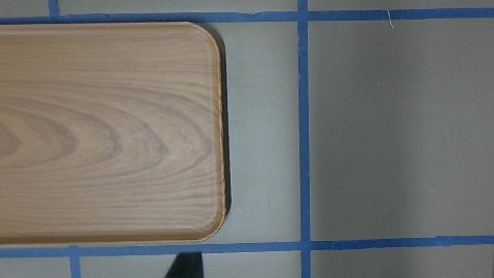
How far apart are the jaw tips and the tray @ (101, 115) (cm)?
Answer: 39.0 cm
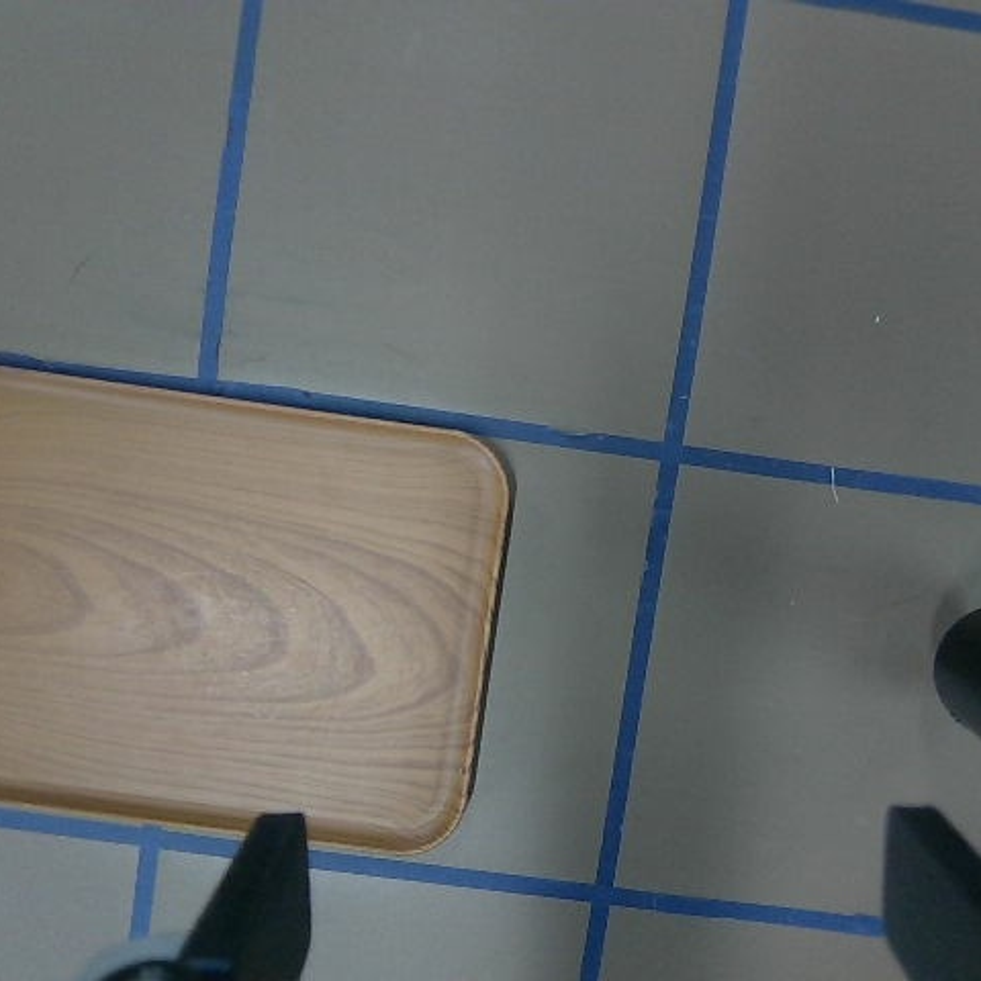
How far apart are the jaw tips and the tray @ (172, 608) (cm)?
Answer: 38.4 cm
